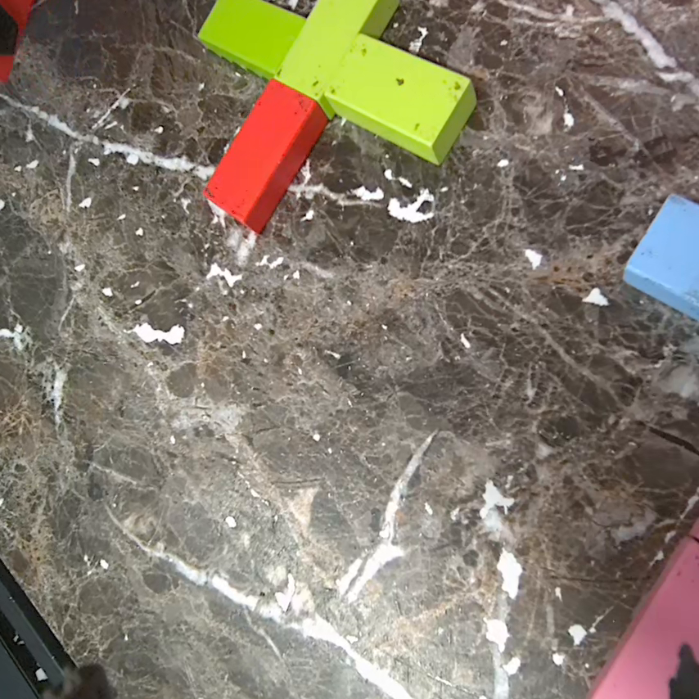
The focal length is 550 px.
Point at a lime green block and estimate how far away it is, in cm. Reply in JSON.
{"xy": [248, 30], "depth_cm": 26.9}
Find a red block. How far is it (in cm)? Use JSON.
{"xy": [286, 123], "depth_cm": 25.0}
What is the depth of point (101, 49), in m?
0.323
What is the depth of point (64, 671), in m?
0.259
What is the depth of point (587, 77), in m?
0.221
